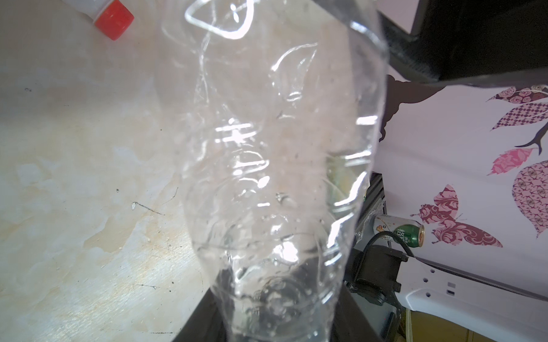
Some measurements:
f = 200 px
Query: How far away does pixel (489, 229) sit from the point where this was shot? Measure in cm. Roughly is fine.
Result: 50
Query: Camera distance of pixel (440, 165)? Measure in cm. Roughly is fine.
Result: 52
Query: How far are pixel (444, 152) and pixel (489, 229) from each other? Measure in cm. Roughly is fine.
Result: 21
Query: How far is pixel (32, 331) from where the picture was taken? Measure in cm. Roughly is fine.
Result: 18
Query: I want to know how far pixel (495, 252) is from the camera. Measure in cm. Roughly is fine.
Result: 51
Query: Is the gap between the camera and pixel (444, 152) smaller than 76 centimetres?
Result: yes
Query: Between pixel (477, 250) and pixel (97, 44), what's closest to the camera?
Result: pixel (97, 44)
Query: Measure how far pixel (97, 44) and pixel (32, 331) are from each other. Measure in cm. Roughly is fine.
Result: 24
